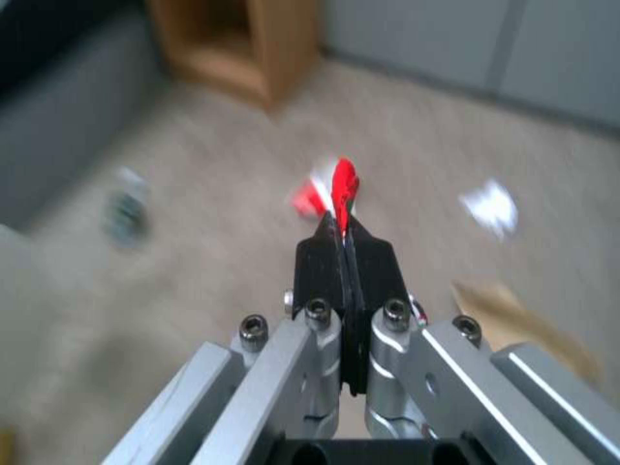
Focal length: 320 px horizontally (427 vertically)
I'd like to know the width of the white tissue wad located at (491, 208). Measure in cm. 10.0 centimetres
